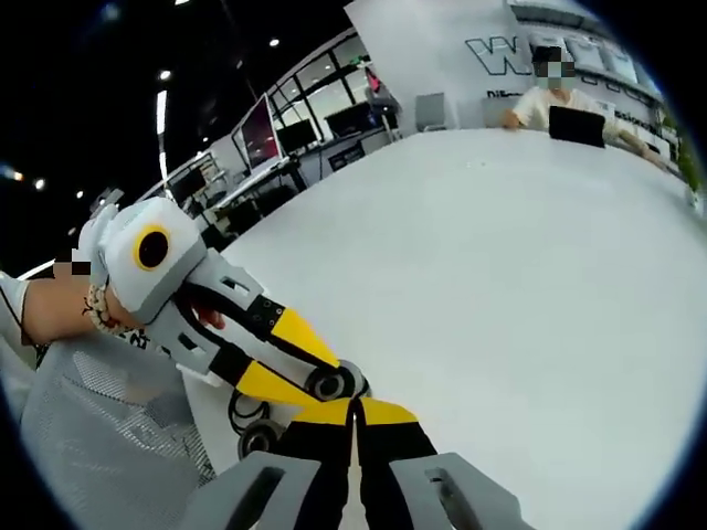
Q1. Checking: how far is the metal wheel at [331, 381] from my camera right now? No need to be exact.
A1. approximately 0.14 meters

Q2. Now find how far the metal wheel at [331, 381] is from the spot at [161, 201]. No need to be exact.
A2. approximately 0.16 meters

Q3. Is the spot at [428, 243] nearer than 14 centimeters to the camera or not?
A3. no

